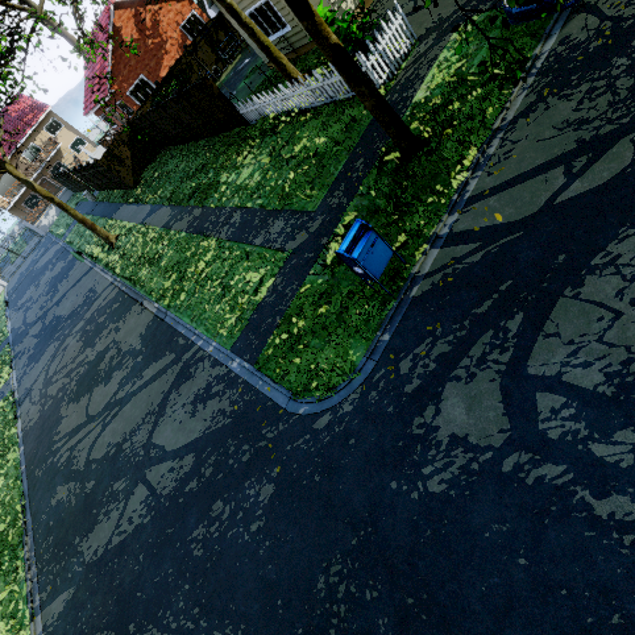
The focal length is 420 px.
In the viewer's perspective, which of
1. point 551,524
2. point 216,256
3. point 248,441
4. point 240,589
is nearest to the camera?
point 551,524

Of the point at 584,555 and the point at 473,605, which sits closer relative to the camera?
the point at 584,555

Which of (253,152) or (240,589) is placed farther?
(253,152)

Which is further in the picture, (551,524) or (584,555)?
(551,524)

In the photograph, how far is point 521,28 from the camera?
862 centimetres

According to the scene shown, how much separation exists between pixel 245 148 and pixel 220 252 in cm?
535

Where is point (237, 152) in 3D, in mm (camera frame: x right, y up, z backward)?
(-3042, 6476, -16551)

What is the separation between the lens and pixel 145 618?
7636 mm

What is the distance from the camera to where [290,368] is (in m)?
8.15

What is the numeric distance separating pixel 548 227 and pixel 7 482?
1806cm

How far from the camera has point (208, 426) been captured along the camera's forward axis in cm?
921

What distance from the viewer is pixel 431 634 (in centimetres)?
451

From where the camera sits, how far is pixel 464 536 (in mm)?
4732

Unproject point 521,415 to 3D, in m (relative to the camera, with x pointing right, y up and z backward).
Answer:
(2.46, -1.17, -4.92)

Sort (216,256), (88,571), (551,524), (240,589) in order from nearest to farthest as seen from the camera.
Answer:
1. (551,524)
2. (240,589)
3. (88,571)
4. (216,256)

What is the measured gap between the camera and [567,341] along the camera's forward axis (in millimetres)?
4949

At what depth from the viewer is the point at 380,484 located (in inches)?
228

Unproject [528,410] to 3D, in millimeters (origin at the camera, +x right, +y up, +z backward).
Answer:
(2541, -1105, -4884)

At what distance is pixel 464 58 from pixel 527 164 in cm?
448

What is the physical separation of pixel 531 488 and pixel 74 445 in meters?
13.2

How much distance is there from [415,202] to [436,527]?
5.57 m

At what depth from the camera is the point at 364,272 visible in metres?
7.03

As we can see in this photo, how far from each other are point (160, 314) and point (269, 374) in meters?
7.15
